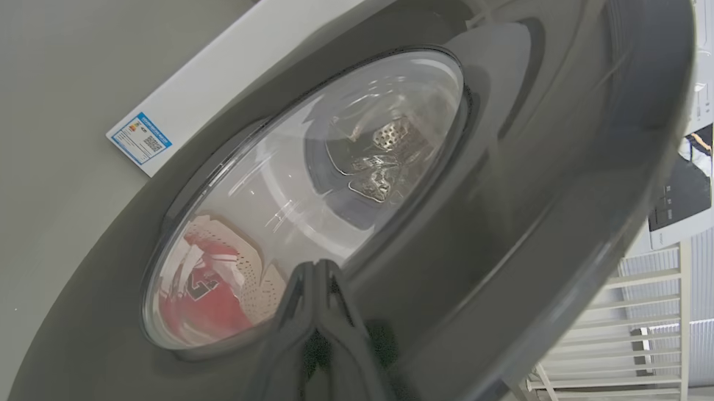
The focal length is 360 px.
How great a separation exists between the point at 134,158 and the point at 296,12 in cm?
39.4

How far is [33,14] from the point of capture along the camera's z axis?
1.711 feet

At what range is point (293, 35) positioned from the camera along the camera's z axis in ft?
1.370

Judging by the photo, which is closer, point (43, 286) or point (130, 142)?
point (43, 286)

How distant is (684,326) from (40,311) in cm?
207.4

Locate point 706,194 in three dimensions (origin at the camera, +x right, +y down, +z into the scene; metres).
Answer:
(0.449, -0.008, 0.476)

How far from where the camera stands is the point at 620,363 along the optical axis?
172.2 cm

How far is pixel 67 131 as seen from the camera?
52.6 centimetres

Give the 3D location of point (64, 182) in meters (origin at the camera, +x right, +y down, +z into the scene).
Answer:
(-0.451, -0.028, 0.504)

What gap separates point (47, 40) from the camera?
1.743 ft

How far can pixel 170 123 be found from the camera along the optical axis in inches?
20.33

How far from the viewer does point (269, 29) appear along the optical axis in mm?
417

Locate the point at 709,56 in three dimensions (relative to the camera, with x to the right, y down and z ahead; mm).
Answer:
(340, -139, 354)

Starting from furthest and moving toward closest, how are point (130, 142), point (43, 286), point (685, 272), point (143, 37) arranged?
point (685, 272) > point (143, 37) > point (130, 142) > point (43, 286)

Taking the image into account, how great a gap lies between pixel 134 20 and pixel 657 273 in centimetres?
190.2

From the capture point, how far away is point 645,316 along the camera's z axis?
61.36 inches

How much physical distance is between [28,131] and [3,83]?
7.8 cm

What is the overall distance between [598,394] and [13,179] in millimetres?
2412

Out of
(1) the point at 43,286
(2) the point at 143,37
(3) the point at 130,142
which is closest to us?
(1) the point at 43,286

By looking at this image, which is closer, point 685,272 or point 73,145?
point 73,145

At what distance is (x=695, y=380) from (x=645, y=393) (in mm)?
221

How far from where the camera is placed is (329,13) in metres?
0.397

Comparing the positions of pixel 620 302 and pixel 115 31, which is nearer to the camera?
pixel 115 31
